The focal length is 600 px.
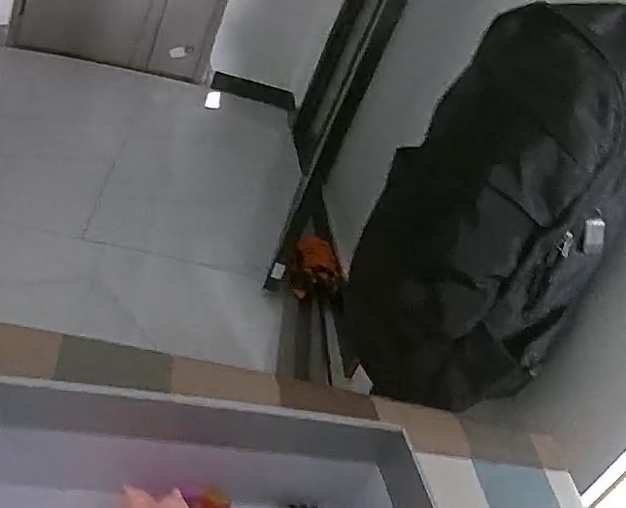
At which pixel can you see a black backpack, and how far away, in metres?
(510, 201), 0.484 metres

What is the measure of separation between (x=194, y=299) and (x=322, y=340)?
0.836 ft

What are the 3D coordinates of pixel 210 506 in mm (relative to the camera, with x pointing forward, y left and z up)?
(227, 42, -103)

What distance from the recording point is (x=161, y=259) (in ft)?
3.93

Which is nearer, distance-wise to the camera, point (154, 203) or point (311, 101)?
point (154, 203)

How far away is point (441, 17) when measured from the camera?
1098 mm

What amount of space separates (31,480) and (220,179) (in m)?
1.46

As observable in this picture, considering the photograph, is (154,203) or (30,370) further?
(154,203)

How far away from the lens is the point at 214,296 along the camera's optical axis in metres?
1.15

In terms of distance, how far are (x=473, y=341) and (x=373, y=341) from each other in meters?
0.12

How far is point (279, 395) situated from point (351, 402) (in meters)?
0.05

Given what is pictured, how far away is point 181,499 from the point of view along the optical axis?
21.5cm

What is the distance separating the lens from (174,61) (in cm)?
232.4

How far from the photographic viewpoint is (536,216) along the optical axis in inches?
18.79

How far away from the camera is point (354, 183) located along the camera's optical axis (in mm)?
1330

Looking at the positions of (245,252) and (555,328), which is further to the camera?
(245,252)

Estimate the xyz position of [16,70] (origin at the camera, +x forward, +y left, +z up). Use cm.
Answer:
(191.9, 103.2, 72.5)

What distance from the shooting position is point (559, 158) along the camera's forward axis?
0.45 meters
